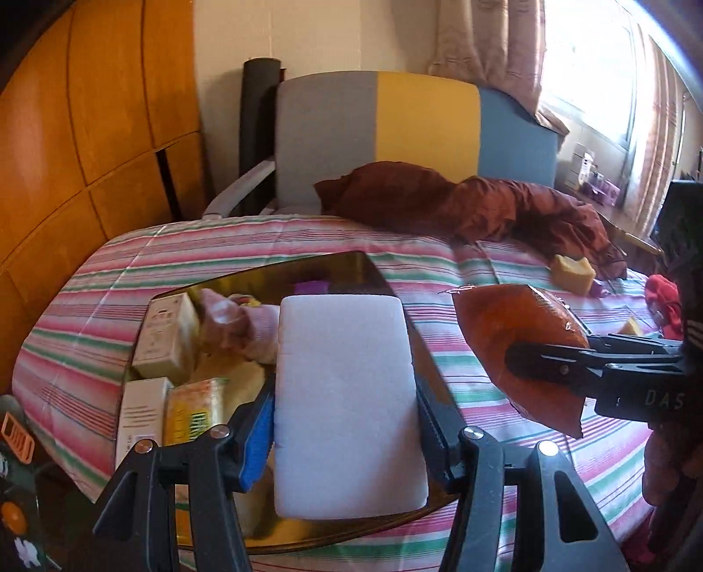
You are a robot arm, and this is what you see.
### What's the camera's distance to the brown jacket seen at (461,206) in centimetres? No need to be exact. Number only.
37

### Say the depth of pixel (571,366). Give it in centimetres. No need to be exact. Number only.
9

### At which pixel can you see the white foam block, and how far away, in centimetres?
(346,352), 11cm

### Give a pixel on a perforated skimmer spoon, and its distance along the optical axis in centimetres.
not found

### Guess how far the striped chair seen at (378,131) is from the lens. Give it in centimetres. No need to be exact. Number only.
80

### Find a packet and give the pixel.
(505,335)

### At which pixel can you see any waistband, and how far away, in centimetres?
not in view

